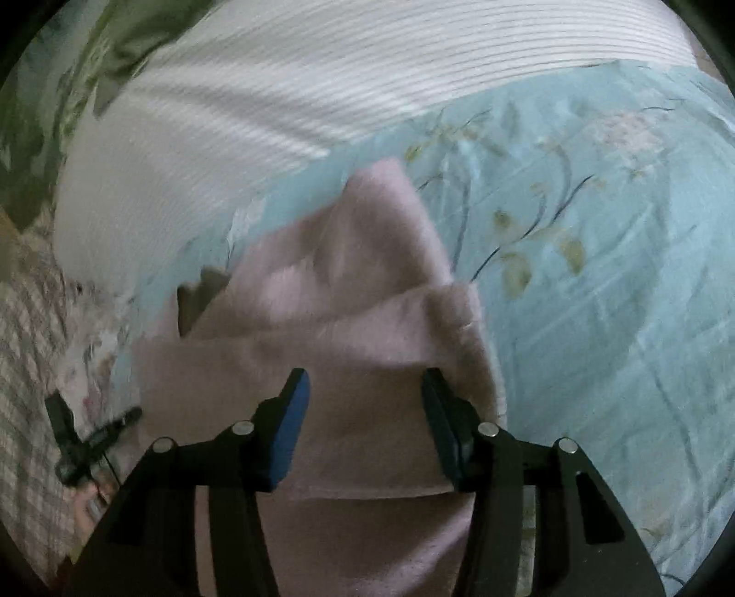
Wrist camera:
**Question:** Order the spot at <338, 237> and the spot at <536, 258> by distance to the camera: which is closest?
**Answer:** the spot at <536, 258>

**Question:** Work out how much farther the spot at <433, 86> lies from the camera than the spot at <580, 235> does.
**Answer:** 12.1 cm

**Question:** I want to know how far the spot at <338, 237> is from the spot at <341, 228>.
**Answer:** 0.6 cm

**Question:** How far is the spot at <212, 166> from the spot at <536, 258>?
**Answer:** 36.6 cm

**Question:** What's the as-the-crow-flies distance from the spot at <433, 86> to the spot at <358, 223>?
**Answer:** 20.4 cm

